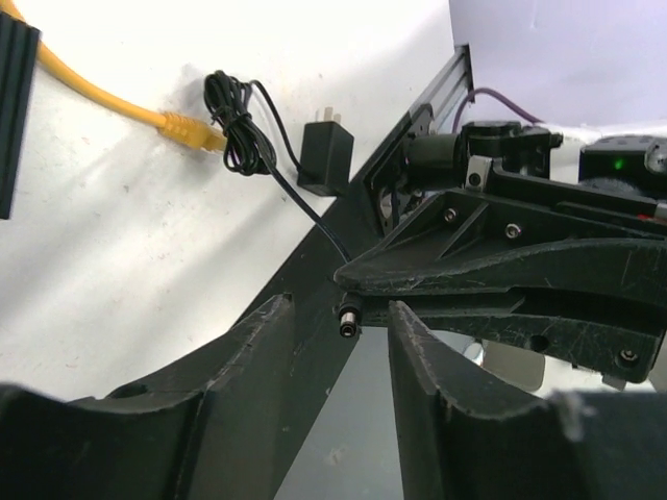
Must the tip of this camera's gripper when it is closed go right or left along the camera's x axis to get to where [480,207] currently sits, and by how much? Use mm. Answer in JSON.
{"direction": "right", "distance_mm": 60}

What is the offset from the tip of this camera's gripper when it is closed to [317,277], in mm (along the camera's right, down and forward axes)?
(-14, 3, 215)

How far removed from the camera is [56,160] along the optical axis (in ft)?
0.618

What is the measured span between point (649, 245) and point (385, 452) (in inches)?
17.04

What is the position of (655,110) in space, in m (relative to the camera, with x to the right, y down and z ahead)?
(0.465, -0.201, 0.627)

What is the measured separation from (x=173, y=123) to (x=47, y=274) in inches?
3.62

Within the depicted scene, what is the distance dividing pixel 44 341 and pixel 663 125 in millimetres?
511

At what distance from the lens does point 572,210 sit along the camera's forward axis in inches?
6.91

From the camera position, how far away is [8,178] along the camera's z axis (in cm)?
15.0

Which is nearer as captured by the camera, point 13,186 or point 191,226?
point 13,186

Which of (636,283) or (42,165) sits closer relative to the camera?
(636,283)

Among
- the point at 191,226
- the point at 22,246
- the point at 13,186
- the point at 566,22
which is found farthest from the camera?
the point at 566,22

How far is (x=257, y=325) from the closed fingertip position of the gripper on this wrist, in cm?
4.0

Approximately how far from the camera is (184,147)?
24.4cm

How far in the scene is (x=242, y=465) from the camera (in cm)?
9.5

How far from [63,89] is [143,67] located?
0.140 ft

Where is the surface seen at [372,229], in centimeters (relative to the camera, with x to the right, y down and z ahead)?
(3.9, -2.0, 44.4)

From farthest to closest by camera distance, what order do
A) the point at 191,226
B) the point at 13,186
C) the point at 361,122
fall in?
the point at 361,122
the point at 191,226
the point at 13,186

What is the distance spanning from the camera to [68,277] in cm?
19.5

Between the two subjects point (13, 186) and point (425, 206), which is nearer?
point (13, 186)

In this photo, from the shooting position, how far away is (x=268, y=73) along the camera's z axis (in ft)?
0.982

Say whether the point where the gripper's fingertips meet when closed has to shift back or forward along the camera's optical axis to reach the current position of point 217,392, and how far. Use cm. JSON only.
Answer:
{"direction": "back", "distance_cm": 7.1}

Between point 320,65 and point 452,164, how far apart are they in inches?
6.76

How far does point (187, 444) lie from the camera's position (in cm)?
6.5

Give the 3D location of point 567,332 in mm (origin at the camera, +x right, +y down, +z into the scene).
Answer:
(90, 32, 168)

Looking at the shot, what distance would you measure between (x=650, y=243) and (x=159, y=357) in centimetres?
22.6

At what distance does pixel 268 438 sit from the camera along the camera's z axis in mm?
122
